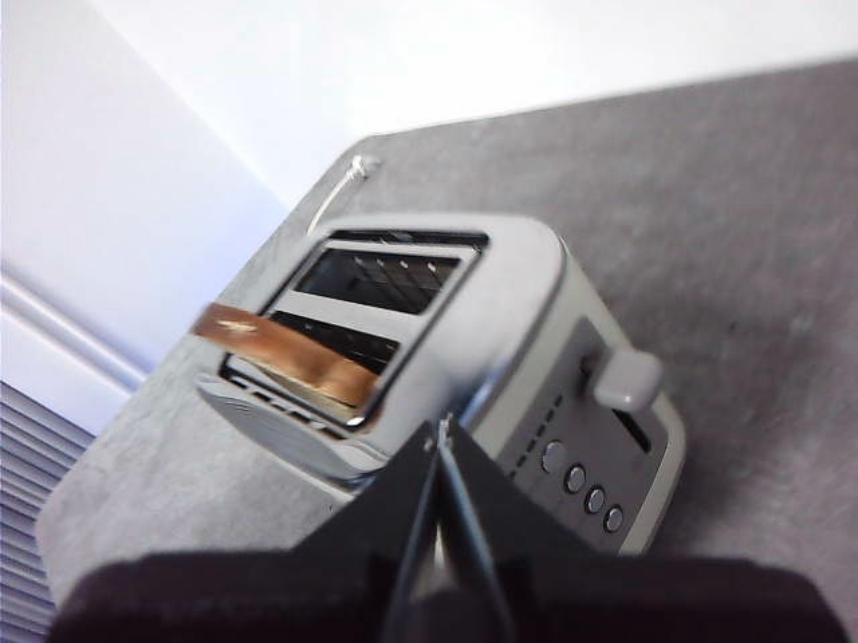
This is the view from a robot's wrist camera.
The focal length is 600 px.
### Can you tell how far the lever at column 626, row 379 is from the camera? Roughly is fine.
It's 0.25 meters away.

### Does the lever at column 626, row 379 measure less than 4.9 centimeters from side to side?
yep

